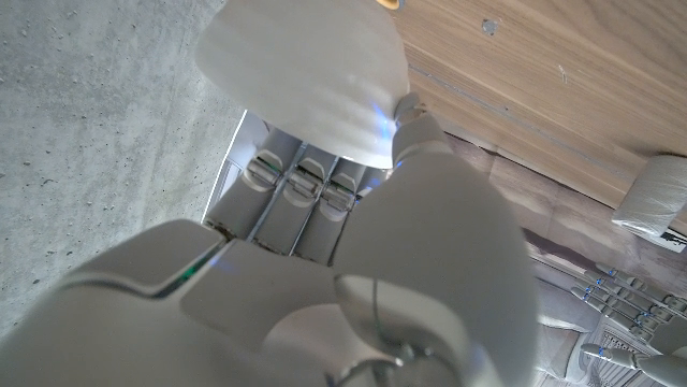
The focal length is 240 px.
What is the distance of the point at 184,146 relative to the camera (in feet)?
2.224

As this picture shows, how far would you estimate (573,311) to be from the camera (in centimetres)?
76.9

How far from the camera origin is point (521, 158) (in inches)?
29.04

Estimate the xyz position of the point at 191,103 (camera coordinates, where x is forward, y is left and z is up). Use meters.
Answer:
(0.636, 0.394, 0.235)

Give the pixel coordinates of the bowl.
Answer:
(311, 74)

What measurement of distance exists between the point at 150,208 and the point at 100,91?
323 mm

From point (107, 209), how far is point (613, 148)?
3.110ft

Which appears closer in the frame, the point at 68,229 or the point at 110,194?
the point at 68,229

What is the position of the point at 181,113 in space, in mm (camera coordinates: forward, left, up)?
(611, 403, 203)

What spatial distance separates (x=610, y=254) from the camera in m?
0.760

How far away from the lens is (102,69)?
0.389 meters

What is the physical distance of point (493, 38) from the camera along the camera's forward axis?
26.9 cm

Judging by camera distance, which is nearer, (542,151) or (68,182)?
(68,182)

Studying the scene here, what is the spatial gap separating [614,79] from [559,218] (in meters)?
0.667

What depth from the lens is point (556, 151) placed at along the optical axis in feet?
1.736

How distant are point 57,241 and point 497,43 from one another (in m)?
0.741

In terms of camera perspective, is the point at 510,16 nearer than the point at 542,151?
Yes

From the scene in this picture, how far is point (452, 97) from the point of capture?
1.687ft
